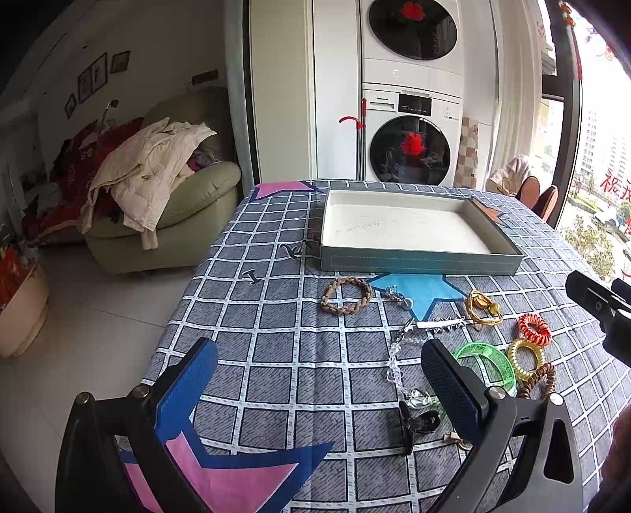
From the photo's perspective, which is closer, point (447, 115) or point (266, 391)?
point (266, 391)

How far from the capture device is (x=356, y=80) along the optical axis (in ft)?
3.37

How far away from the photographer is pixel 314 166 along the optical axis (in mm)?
1189

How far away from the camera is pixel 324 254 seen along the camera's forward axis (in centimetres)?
28.3

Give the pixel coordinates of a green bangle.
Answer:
[489, 364]

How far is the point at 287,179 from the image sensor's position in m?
1.15

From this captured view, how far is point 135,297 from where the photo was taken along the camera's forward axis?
1.01 m

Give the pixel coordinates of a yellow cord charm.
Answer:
(483, 308)

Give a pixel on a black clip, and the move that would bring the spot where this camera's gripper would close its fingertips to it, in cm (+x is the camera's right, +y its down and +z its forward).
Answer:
[417, 424], offset (7.4, 7.9, 1.2)

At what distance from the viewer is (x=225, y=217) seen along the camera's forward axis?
1.00m

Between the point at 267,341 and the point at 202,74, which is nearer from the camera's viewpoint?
the point at 267,341

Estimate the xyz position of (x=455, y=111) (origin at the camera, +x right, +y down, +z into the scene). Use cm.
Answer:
(79.0, -91.0, 101.8)

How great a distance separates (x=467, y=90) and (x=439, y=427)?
1.76 metres

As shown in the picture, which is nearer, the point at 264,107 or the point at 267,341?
the point at 267,341

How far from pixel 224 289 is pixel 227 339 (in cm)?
7.7

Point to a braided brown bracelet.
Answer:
(346, 300)

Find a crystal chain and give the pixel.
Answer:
[394, 373]

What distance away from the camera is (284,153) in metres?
1.06

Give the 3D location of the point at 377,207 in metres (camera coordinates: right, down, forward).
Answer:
(0.113, -0.119, 0.444)

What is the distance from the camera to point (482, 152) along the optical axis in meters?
1.23

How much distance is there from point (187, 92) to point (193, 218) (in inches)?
42.40

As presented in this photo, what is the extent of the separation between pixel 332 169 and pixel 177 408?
1.49 m

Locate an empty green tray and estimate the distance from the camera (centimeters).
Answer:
(417,262), 27.6 centimeters
